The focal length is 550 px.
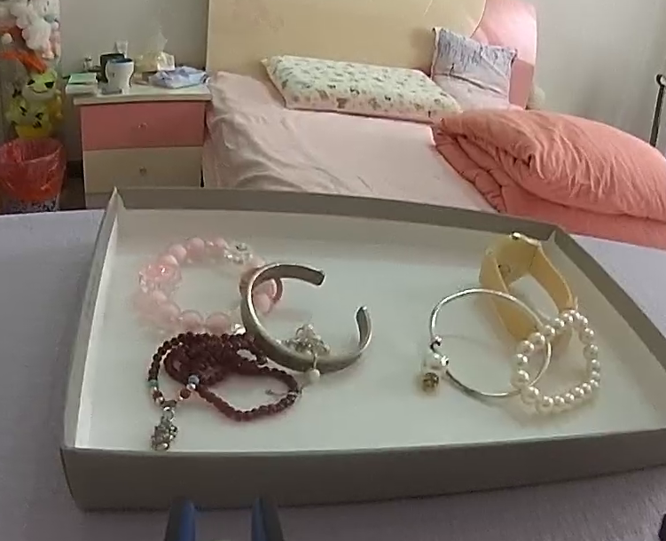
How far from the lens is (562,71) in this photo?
8.387 ft

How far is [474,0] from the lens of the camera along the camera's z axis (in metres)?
2.183

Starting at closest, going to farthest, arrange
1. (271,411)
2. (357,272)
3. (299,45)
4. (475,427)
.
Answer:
(271,411), (475,427), (357,272), (299,45)

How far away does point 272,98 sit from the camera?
1827 millimetres

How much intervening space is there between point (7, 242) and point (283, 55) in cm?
193.8

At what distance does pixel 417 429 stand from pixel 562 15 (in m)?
2.825

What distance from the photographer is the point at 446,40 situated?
2136 millimetres

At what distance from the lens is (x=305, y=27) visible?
6.704 feet

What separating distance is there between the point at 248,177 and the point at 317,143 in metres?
0.268

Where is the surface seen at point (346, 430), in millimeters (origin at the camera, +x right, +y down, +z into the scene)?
(7, 67, 225)

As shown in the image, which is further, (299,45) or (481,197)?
(299,45)

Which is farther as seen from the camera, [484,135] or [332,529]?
[484,135]

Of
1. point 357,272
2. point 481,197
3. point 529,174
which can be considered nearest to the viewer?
point 357,272

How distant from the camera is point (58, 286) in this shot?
0.278 metres

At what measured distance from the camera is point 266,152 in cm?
139.1

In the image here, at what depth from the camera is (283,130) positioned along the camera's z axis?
1555 millimetres

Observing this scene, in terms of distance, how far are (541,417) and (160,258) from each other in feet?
0.728

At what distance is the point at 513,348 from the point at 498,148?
1.211 m

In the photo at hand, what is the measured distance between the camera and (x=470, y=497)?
0.684 ft

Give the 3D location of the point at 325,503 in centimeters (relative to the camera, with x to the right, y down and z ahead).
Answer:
(-0.1, 8.5, 18.8)

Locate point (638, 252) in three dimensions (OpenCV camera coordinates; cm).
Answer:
(32.7, -3.5, 51.8)

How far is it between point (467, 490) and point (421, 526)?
1.03 inches
